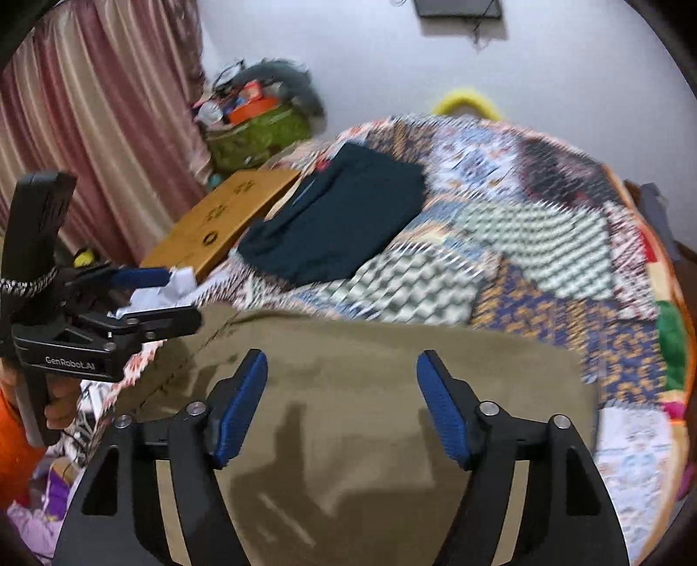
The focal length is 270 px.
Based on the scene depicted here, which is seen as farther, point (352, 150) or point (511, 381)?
point (352, 150)

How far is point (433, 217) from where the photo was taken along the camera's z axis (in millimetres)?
354

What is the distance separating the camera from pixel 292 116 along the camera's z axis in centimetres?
138.1

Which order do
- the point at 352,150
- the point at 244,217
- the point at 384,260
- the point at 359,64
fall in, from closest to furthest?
the point at 384,260, the point at 352,150, the point at 244,217, the point at 359,64

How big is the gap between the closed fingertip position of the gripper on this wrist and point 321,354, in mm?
71

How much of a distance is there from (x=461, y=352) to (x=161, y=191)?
1734mm

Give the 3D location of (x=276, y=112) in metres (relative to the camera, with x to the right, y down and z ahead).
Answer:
(-0.373, -1.017, 1.284)

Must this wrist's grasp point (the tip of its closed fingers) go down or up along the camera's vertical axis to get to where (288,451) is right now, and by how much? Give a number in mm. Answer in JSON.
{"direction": "down", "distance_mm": 65}

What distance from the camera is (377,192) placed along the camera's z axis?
1.438 ft

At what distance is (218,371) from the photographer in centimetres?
18.8

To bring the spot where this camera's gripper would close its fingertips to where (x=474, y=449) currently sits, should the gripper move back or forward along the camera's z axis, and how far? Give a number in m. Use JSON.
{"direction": "back", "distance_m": 0.073}

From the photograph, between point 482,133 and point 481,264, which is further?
point 482,133

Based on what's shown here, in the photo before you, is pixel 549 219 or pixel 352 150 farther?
pixel 352 150

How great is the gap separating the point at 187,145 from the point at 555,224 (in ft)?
6.327

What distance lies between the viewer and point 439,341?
204 mm

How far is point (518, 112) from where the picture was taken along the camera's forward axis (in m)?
0.866

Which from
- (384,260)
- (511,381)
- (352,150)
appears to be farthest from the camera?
(352,150)

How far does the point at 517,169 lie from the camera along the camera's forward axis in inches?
16.25

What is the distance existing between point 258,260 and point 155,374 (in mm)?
271

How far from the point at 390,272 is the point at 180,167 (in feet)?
5.535

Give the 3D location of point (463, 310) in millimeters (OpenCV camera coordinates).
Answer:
(120, 22, 245)

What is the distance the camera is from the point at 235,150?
4.595ft

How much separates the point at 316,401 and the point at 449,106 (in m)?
1.425

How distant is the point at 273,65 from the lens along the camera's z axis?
1106mm

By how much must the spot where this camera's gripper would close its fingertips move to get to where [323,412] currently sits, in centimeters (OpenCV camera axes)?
(-1.3, 4.6, 3.6)

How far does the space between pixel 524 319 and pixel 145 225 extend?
5.697ft

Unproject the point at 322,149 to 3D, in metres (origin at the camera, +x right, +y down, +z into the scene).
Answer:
(-0.070, -0.509, 0.899)
